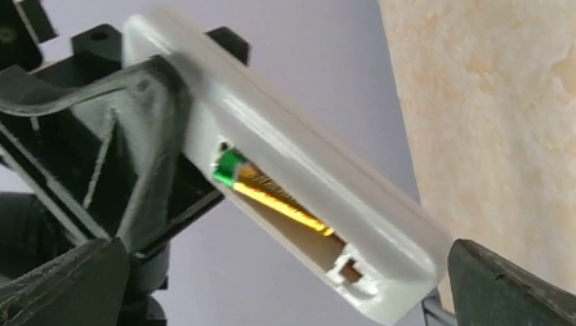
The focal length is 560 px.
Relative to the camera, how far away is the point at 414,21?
0.58 meters

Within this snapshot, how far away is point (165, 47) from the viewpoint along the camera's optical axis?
179mm

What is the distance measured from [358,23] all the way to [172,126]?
1.960ft

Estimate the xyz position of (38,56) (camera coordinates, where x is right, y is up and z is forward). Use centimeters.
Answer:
(-12.6, 5.4, 28.2)

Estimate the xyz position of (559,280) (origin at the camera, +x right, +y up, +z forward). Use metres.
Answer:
(0.208, -0.090, 0.420)

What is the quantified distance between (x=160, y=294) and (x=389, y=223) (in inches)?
23.24

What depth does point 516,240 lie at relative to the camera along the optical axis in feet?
1.55

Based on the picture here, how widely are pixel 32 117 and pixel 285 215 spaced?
11.8cm

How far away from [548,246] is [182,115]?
349mm

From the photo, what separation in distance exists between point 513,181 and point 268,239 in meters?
0.34

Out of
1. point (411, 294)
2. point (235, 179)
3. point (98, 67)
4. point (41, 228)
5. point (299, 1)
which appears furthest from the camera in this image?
point (299, 1)

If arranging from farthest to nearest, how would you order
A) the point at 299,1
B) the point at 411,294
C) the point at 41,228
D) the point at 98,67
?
the point at 299,1 > the point at 41,228 > the point at 98,67 > the point at 411,294

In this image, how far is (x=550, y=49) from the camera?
375 mm

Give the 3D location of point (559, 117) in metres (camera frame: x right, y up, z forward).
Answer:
(0.188, 0.031, 0.381)

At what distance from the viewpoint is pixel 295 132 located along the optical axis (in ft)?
0.54

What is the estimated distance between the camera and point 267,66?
2.356 ft

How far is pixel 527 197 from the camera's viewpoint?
44.1 centimetres

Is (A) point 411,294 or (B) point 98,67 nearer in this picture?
(A) point 411,294

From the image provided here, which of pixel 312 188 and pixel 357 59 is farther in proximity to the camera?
pixel 357 59

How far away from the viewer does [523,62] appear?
0.41 m

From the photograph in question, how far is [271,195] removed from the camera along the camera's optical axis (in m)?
0.17

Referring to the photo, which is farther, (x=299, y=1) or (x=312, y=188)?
(x=299, y=1)

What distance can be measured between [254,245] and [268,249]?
1.9 centimetres
